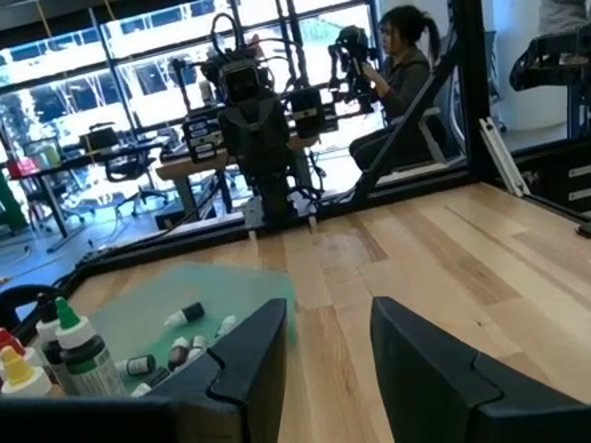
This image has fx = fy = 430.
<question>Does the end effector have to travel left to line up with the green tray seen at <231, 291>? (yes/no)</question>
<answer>yes</answer>
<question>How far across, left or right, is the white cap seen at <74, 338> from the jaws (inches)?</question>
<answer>The side offset from the fingertips to the white cap seen at <74, 338> works out to 7.4 in to the left.</answer>
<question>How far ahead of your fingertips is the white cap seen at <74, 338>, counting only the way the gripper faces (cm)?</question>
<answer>The gripper's remaining advance to be level with the white cap seen at <74, 338> is 20.3 cm.</answer>
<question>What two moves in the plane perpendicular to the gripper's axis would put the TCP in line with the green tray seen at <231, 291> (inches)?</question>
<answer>To center the green tray seen at <231, 291> on the tool axis, the gripper moves 3.1 in to the left and 6.3 in down.</answer>
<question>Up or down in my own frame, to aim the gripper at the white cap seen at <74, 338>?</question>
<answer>In the gripper frame, the vertical direction toward the white cap seen at <74, 338> is down.</answer>
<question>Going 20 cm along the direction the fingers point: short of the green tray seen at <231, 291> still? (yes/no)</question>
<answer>yes</answer>
